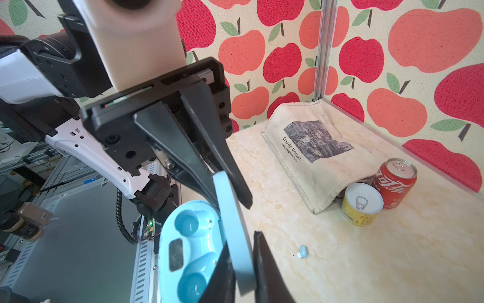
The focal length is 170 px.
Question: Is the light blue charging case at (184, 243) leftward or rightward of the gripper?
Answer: Left, as far as I can tell.

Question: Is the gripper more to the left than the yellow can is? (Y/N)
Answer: Y

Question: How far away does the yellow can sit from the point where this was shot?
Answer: 38.2 cm.

